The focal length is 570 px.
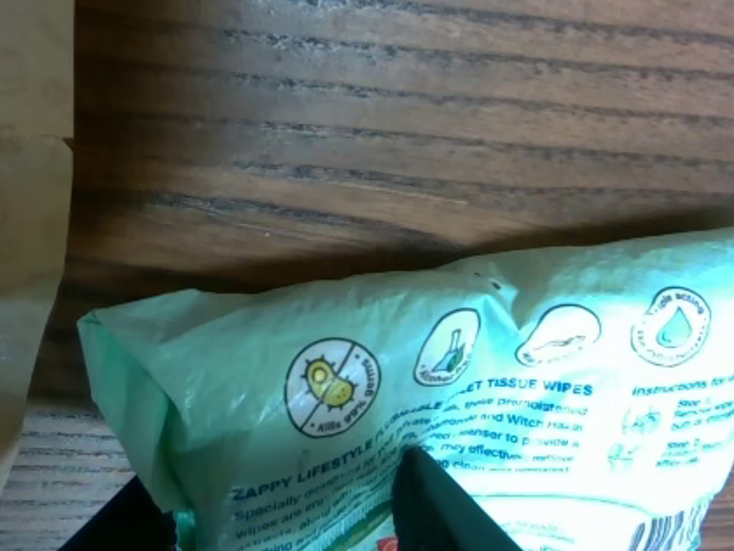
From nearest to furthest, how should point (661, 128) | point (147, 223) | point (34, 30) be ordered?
1. point (34, 30)
2. point (147, 223)
3. point (661, 128)

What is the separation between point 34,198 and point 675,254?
0.303ft

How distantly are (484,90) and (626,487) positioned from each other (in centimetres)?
7.1

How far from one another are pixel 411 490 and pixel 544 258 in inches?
1.60

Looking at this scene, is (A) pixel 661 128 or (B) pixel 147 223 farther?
(A) pixel 661 128

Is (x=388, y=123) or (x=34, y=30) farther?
(x=388, y=123)

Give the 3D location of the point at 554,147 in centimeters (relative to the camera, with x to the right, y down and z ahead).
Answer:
(3.1, -2.1, 10.0)

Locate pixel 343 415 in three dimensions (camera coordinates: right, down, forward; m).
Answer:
(-0.003, 0.019, 0.077)

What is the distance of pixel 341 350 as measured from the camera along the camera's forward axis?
2.92 inches

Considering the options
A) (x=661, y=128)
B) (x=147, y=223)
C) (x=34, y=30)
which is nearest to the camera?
(x=34, y=30)

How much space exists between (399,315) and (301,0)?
44mm

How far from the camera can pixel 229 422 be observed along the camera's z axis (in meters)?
0.07

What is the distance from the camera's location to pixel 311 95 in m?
0.08

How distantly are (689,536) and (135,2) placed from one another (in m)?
0.13

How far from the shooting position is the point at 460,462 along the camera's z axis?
9.5 centimetres

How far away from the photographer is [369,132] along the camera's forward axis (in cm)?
8.7

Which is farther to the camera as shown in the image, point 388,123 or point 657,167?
point 657,167

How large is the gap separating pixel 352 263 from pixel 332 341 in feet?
0.08

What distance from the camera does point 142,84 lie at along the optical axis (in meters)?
0.07

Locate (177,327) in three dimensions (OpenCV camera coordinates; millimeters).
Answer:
(-24, 7, 70)

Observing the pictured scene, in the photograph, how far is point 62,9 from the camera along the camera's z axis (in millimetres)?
62

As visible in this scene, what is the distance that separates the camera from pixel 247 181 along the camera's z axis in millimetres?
83

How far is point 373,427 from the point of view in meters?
0.08
